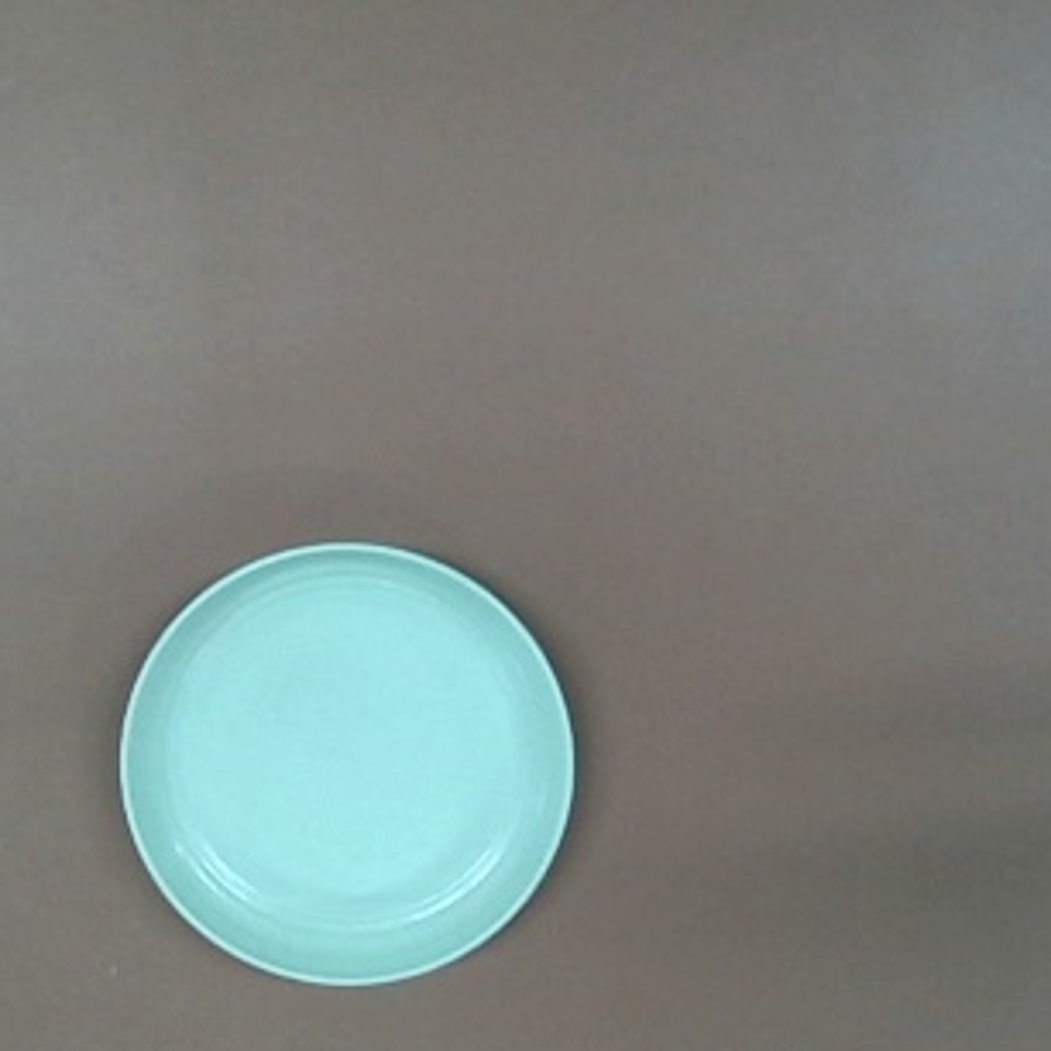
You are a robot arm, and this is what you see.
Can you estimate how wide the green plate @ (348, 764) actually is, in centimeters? It measures about 20.0 cm.
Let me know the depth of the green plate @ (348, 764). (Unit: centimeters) 60.0 cm or so.
